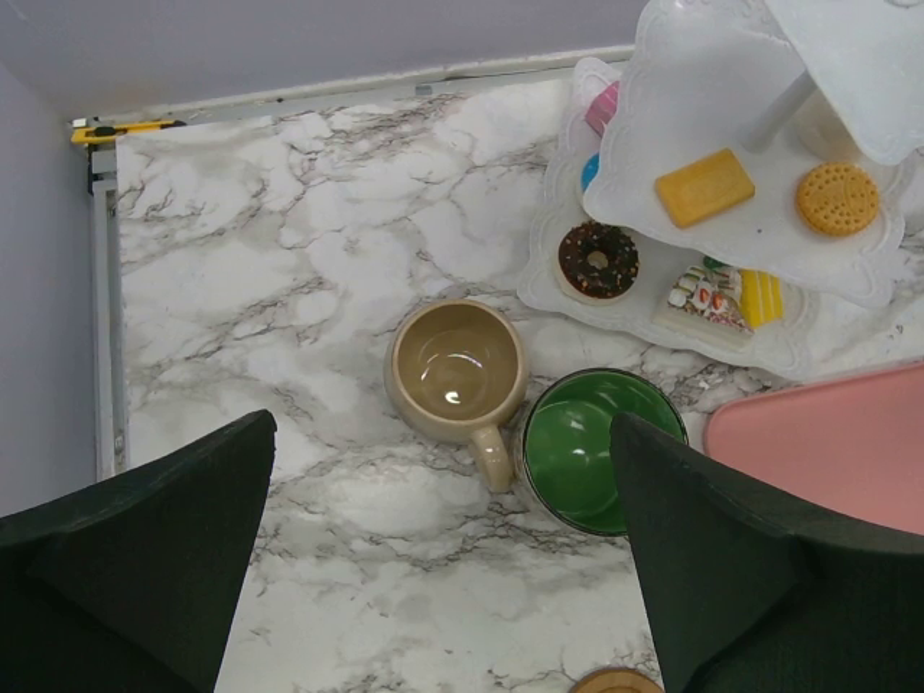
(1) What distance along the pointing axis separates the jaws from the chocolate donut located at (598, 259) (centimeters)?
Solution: In the pointing direction, the distance still to close between the jaws and the chocolate donut located at (598, 259) is 27.4 cm.
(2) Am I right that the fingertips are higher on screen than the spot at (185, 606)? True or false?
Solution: True.
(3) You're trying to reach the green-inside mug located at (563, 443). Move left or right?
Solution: Horizontally, the green-inside mug located at (563, 443) is offset from the gripper to the right.
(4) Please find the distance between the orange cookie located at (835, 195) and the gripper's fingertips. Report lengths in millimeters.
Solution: The straight-line distance between the gripper tips and the orange cookie located at (835, 195) is 334 mm.
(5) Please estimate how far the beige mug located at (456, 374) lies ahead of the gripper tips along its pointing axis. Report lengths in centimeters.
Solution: Measured along the approach axis, the fingertips are short of the beige mug located at (456, 374) by 19.1 cm.
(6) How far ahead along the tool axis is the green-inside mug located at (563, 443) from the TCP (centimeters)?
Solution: Depth-wise, along the approach, the green-inside mug located at (563, 443) lies in front of the fingers by 14.4 cm.
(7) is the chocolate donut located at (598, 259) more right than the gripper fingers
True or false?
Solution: True
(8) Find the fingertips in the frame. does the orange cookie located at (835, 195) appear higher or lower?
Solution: In the frame, the orange cookie located at (835, 195) appears higher than the fingertips.
